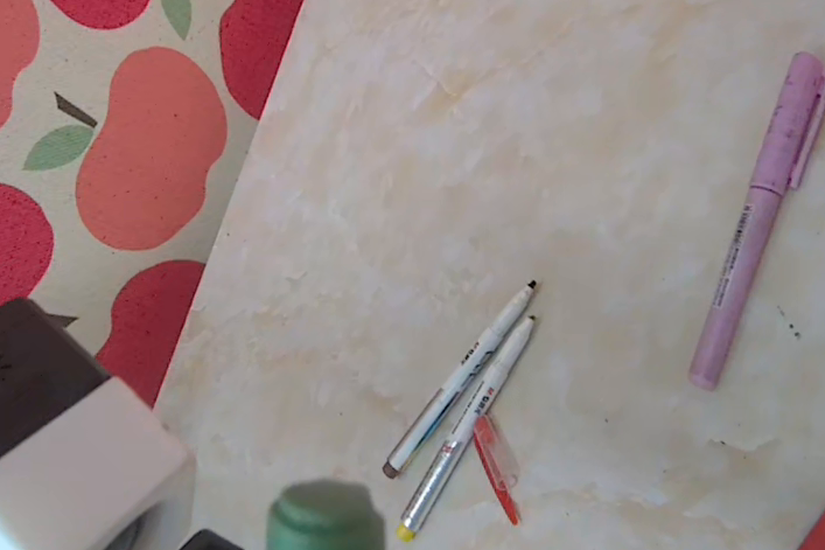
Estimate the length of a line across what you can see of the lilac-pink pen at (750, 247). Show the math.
Real span: about 13.5 cm
Edges: (701, 387), (817, 60)
Apparent span = sqrt((817 - 701)^2 + (387 - 60)^2) = 347 px
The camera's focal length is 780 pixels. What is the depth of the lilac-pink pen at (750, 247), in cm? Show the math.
Distance from the camera = focal length * real span / apparent span = 780 * 13.5 / 347 = 30.3 cm
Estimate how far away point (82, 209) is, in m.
0.725
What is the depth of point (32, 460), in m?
0.118
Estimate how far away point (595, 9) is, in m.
0.450
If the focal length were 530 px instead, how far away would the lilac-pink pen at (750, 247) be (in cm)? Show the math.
Distance from the camera = focal length * real span / apparent span = 530 * 13.5 / 347 = 20.6 cm
